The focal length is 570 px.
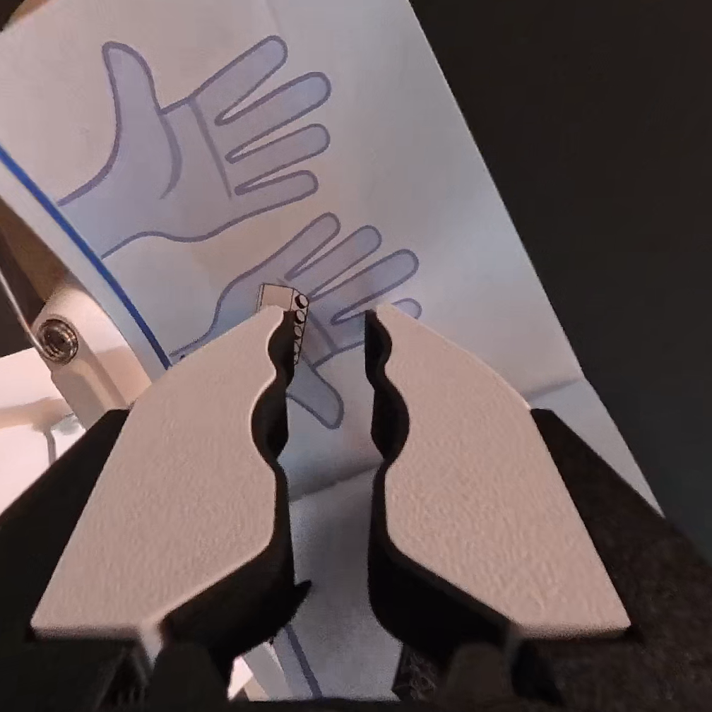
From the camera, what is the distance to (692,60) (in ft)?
0.393

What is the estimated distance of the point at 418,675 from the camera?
0.141m

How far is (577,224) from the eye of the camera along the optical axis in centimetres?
13.1

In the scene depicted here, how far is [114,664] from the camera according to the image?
0.059m

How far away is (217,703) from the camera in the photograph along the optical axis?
5.2 cm

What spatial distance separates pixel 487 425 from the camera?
0.093 meters

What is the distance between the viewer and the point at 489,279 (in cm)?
13.6

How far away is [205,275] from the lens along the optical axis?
143 millimetres
